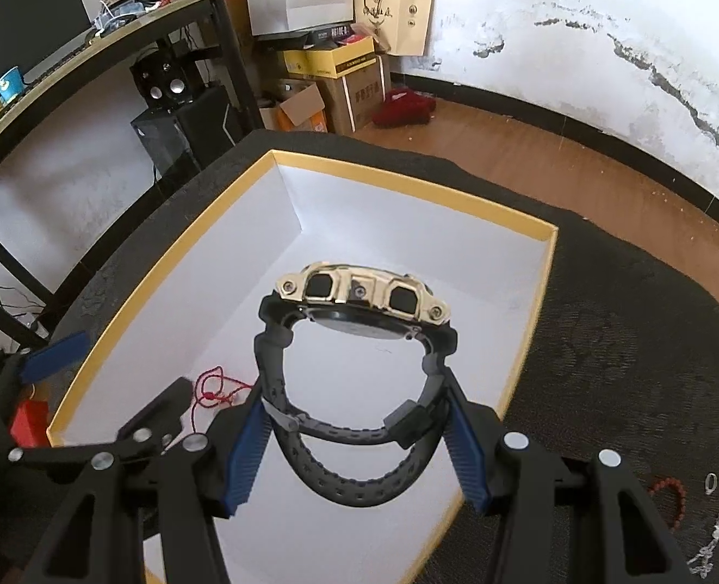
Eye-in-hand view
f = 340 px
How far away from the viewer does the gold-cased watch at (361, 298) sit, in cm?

About 9.5 cm.

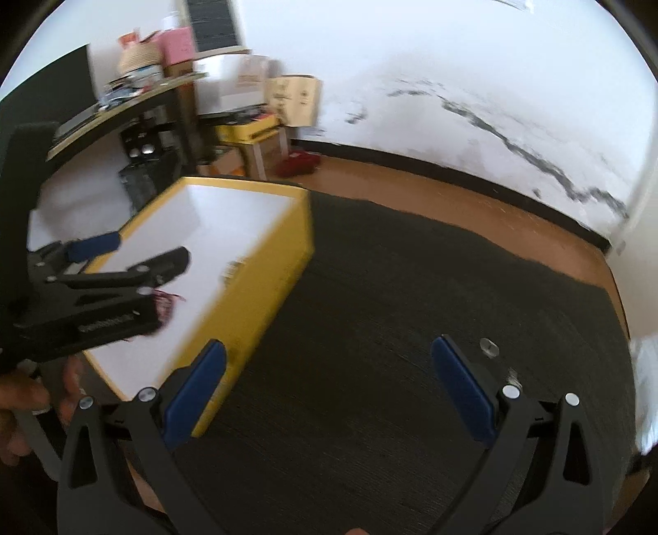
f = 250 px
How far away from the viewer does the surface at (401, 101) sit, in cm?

About 117.5 cm.

